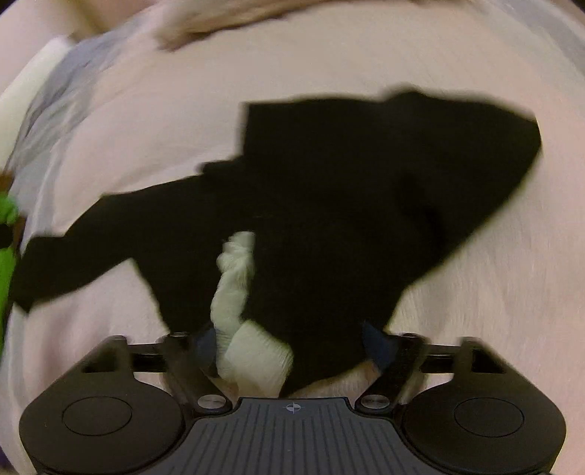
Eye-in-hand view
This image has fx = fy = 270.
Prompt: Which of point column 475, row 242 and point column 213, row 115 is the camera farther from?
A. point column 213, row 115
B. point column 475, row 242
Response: A

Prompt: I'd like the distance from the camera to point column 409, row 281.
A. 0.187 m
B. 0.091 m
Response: A

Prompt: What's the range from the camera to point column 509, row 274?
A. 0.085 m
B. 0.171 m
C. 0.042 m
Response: B

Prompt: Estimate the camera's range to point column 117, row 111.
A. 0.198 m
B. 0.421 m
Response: B

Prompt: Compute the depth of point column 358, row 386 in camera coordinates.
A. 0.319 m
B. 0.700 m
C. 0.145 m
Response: C

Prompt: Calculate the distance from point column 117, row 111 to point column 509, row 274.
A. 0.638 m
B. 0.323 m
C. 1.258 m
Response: A

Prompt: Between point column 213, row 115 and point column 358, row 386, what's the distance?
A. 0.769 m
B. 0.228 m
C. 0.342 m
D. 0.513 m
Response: C

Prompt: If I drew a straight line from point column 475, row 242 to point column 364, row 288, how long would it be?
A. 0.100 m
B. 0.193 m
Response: A

